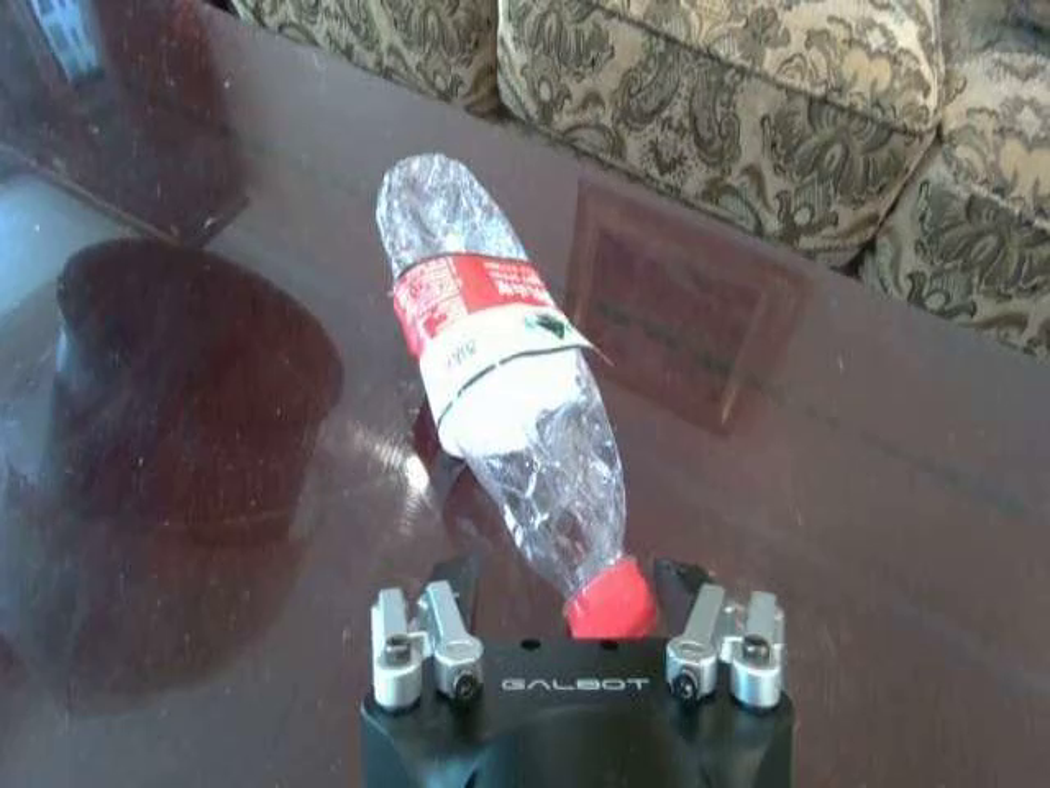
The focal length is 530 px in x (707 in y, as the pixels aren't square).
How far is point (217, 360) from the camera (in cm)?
27.9
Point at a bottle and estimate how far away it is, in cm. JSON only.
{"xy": [509, 381], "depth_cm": 20.1}
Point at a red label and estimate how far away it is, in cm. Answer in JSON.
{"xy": [447, 288], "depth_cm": 22.7}
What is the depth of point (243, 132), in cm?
38.6
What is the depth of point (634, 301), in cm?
33.0
